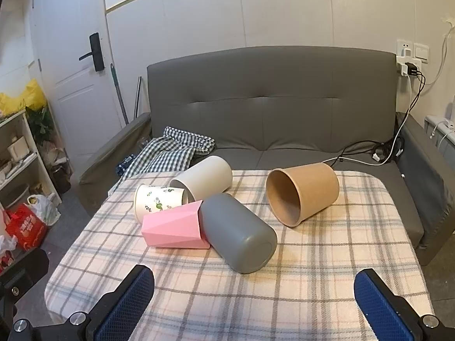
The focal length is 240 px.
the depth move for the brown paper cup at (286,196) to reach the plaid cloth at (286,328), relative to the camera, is closer
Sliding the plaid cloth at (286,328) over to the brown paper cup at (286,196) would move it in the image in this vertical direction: up.
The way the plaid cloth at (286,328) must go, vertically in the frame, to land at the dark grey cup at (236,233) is up.
